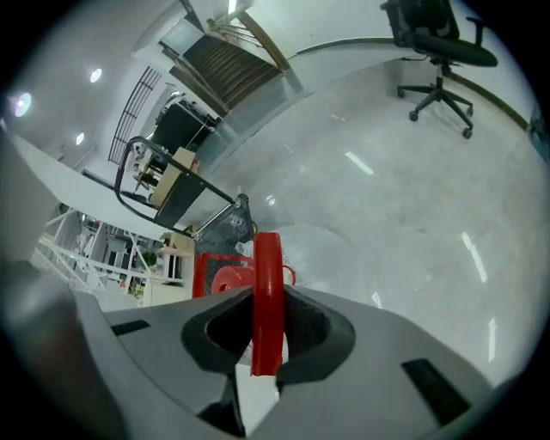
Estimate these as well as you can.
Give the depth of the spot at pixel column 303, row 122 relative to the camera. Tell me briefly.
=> It's roughly 77.7 centimeters from the lens.
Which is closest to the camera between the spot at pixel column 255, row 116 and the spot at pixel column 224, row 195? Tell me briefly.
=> The spot at pixel column 224, row 195 is nearer.
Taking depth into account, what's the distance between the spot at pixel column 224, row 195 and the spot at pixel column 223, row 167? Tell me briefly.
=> Roughly 40.7 centimeters.
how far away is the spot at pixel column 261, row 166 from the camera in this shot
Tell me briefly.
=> Roughly 102.2 centimeters from the viewpoint.
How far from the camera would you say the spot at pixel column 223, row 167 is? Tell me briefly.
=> The camera is 95.8 centimeters from the spot at pixel column 223, row 167.
